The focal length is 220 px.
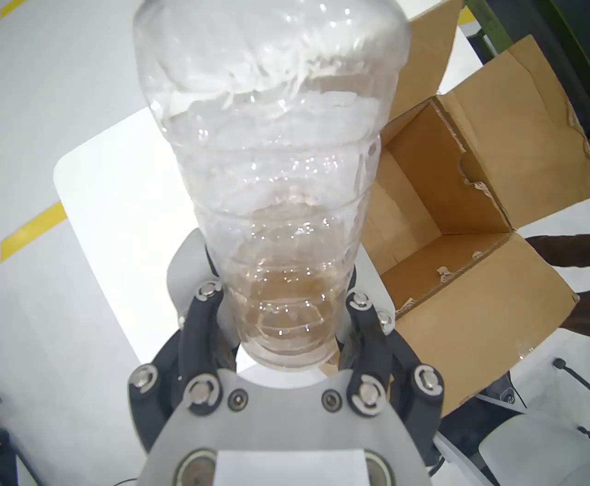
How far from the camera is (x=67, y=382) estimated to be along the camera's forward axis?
1.028 meters

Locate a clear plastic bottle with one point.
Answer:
(277, 184)

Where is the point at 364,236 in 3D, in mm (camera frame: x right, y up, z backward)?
(161, 20, -460)

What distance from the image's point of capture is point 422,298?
0.983 feet

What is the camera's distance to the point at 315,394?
0.198 feet

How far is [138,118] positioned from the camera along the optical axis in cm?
45.0

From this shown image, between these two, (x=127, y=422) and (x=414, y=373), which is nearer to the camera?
(x=414, y=373)

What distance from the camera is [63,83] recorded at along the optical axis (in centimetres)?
104.1

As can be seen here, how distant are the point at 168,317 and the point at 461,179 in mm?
597

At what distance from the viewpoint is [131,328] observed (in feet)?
1.488

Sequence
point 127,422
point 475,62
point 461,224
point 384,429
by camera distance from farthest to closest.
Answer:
point 127,422
point 475,62
point 461,224
point 384,429

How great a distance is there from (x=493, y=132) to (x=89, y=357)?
5.395ft

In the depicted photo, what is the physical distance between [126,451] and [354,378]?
1656 millimetres

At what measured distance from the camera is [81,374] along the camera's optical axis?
3.383ft

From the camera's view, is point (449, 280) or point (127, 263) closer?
point (449, 280)

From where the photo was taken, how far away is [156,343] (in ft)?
1.489

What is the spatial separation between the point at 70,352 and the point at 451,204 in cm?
165.5

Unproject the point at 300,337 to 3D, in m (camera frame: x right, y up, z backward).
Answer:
(0.006, -0.042, -0.100)
